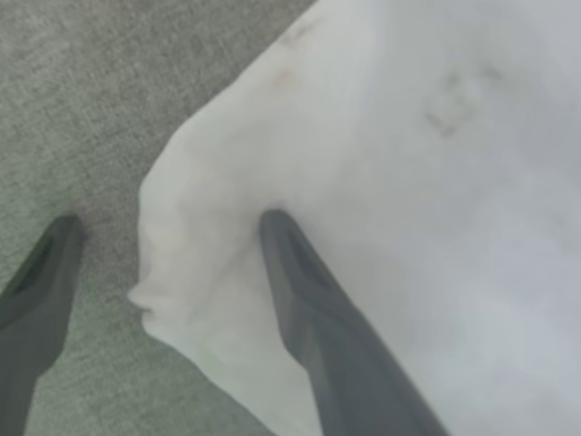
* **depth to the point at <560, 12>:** 3.7 inches
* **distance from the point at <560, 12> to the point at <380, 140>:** 1.6 inches
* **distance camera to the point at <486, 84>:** 3.8 inches
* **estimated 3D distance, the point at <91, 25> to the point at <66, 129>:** 0.8 inches
